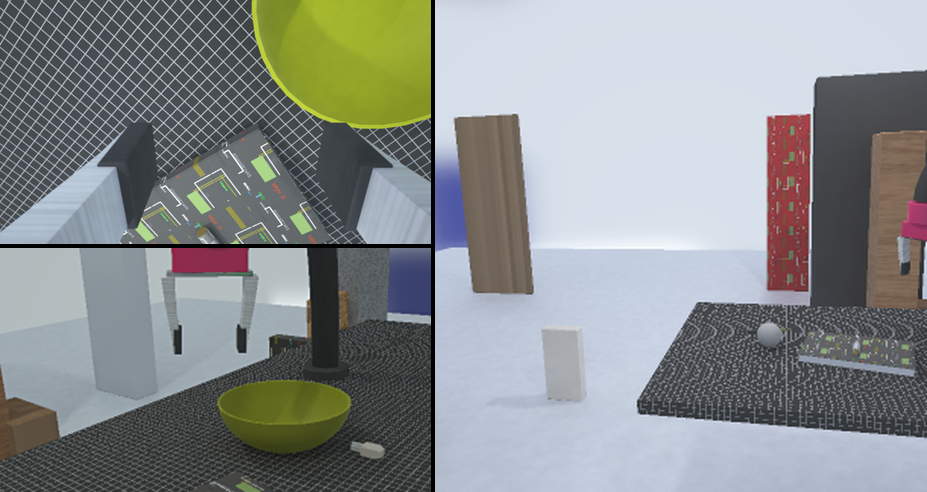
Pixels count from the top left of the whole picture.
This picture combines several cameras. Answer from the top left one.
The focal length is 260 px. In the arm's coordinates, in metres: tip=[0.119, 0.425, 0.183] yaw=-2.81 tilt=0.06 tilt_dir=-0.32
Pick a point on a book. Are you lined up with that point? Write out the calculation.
Book: at (230, 199)
Going straight down, the gripper lands at: (235, 76)
Gap right in the image ≈ -0.003 m
Gap up in the image ≈ -0.130 m
Image right, in the arm's axes = (cos(yaw), sin(yaw)) = (cos(-2.81), sin(-2.81)) = (-0.946, -0.326)
Image up, in the arm's axes = (-sin(yaw), cos(yaw)) = (0.326, -0.946)
Move = gap right × image right + gap up × image up = -0.003 × (-0.946, -0.326) + (-0.130) × (0.326, -0.946) = (-0.040, 0.124) m
Goal = tip + move = (0.119, 0.425) + (-0.040, 0.124) = (0.079, 0.549) m
Distance to move = √((-0.040)² + 0.124²) = 0.130 m
Lined up (within 0.02 m)? 0.130 ≥ 0.02, so no
